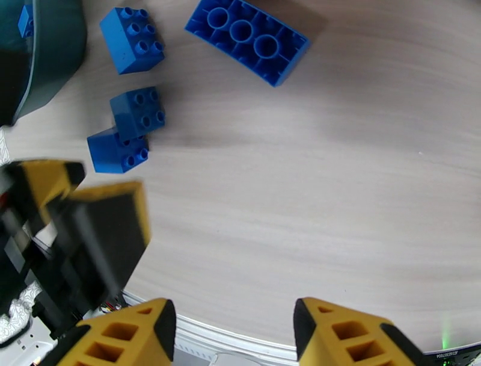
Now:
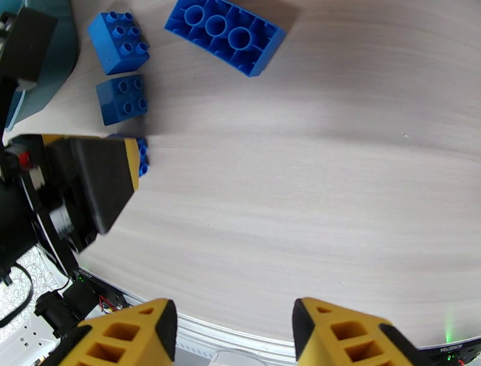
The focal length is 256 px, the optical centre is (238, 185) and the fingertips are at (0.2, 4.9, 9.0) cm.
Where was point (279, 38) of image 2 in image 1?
[305, 49]
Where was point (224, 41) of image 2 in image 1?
[248, 47]
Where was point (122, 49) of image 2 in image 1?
[138, 47]
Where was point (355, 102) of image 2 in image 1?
[372, 117]
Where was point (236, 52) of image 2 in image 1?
[261, 59]
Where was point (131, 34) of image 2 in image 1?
[147, 32]
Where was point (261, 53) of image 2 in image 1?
[287, 64]
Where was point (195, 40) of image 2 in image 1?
[218, 44]
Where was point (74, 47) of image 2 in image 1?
[82, 42]
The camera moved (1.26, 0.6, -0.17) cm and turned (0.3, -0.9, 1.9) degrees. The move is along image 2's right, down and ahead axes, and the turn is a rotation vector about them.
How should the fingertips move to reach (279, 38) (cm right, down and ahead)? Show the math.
Same point in image 1: (305, 49)
Lens distortion: too large to triangulate
Depth ≈ 11.6 cm
Right of the camera ≈ 2.2 cm
Down from the camera ≈ -7.7 cm
Offset = (right, down, depth) − fingertips = (2.2, -7.7, 11.6) − (0.2, 4.9, 9.0) = (2.0, -12.6, 2.6) cm
Between the fingers? no
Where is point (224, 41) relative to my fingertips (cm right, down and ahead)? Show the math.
Same point in image 1: (248, 47)
Lens distortion: too large to triangulate
Depth ≈ 12.6 cm
Right of the camera ≈ -0.8 cm
Down from the camera ≈ -8.1 cm
Offset = (right, down, depth) − fingertips = (-0.8, -8.1, 12.6) − (0.2, 4.9, 9.0) = (-1.0, -13.0, 3.6) cm
Between the fingers? no
